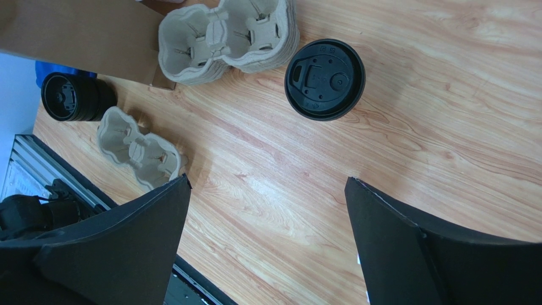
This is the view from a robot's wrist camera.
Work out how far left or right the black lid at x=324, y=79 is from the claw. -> Right 2.4 inches.
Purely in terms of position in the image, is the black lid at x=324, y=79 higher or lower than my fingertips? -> Higher.
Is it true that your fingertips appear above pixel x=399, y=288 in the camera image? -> Yes.
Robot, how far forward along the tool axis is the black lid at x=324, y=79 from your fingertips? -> 6.3 inches.
